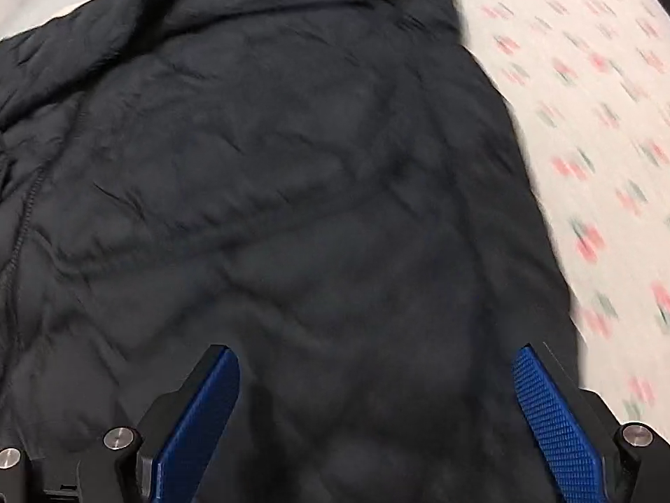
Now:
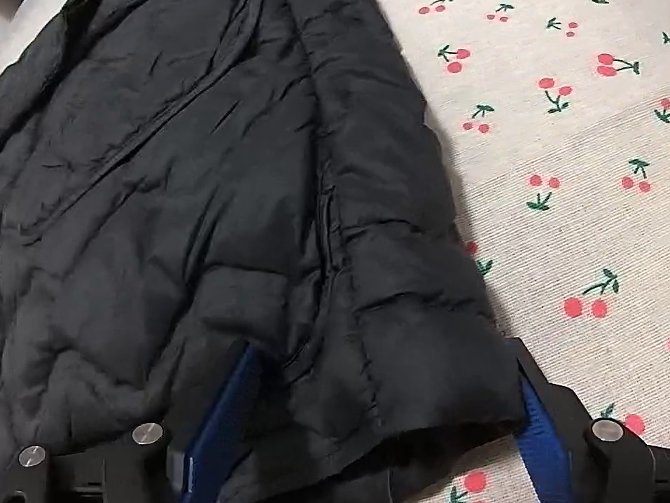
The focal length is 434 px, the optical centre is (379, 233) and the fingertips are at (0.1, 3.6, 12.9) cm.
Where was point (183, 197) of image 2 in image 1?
[322, 341]
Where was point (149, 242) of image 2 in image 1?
[273, 371]
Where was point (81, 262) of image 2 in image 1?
[161, 352]
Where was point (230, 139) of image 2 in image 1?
[386, 292]
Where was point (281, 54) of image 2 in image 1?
[435, 192]
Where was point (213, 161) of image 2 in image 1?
[365, 312]
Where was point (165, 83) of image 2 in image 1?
[282, 161]
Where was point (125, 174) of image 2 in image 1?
[230, 268]
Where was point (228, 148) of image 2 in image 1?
[385, 305]
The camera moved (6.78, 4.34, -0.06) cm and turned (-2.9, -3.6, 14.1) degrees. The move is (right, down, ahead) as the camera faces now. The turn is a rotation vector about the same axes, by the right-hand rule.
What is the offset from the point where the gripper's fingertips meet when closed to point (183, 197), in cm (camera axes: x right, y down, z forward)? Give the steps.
In image 1: (322, 341)
Lens distortion: too large to triangulate
Depth ≈ 14.4 cm
Right of the camera ≈ -7.0 cm
Down from the camera ≈ -1.3 cm
Offset = (right, down, depth) - fingertips = (-7.0, -1.3, 14.4) - (0.1, 3.6, 12.9) = (-7.1, -4.9, 1.5) cm
Between the fingers? no
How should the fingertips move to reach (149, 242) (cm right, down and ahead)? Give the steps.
In image 1: (273, 371)
Lens distortion: too large to triangulate
Depth ≈ 14.0 cm
Right of the camera ≈ -8.2 cm
Down from the camera ≈ 0.3 cm
Offset = (right, down, depth) - fingertips = (-8.2, 0.3, 14.0) - (0.1, 3.6, 12.9) = (-8.3, -3.3, 1.1) cm
Between the fingers? no
